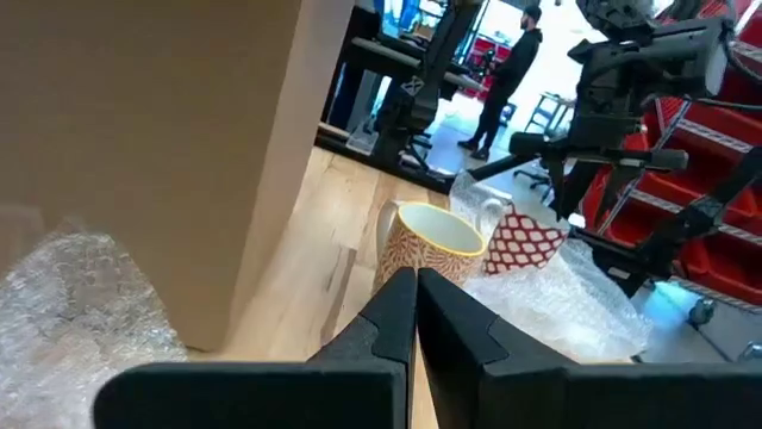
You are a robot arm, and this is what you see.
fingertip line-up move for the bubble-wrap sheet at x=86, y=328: Left: 162 mm; down: 63 mm.
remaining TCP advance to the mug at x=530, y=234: 353 mm.
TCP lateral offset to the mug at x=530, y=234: Right: 172 mm.
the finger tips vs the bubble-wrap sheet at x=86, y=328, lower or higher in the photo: Higher.
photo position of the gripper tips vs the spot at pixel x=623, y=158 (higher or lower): Lower.
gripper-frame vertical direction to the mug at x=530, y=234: Down.
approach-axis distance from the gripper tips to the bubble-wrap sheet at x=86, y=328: 66 mm.
